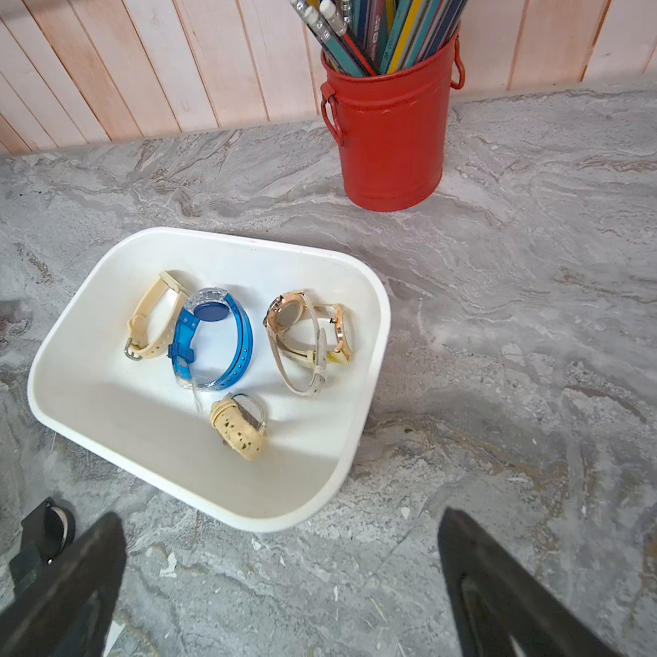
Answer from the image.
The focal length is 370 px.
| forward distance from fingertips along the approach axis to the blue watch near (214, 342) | 22 cm |
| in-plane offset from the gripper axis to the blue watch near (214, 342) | 7 cm left, then 7 cm down |
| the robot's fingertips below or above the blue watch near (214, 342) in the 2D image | below |
